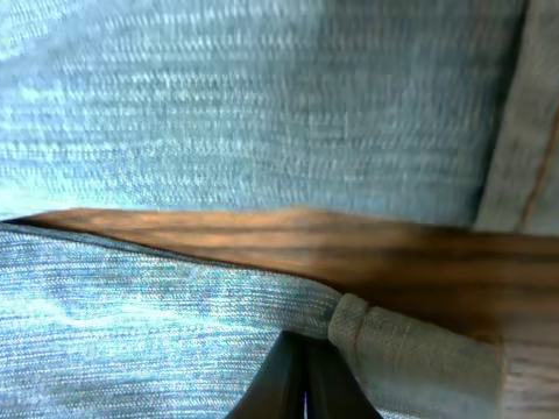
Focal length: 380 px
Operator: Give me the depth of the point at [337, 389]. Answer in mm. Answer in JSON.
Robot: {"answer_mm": 61}
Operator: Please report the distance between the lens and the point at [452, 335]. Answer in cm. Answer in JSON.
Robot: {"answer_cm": 7.8}
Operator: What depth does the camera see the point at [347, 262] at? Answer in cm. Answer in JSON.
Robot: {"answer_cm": 8.3}
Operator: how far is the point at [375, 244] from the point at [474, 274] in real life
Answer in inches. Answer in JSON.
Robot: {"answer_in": 0.8}
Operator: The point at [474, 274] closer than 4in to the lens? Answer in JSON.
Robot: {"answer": true}
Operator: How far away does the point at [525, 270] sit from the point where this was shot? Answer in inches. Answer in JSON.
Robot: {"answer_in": 2.8}
